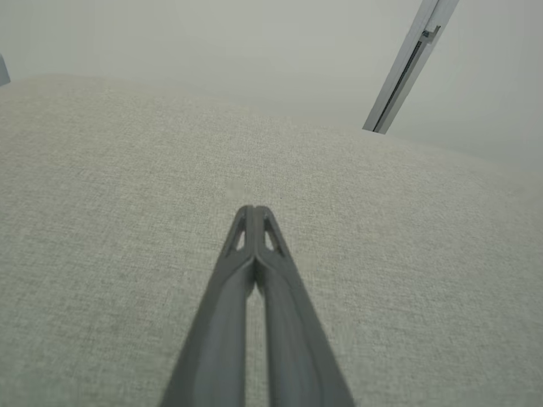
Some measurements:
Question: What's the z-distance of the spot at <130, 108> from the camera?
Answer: ~31.1 cm.

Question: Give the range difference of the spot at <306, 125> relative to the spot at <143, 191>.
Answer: ~16.7 cm.

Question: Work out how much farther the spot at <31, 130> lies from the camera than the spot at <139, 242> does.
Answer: ~6.7 cm.

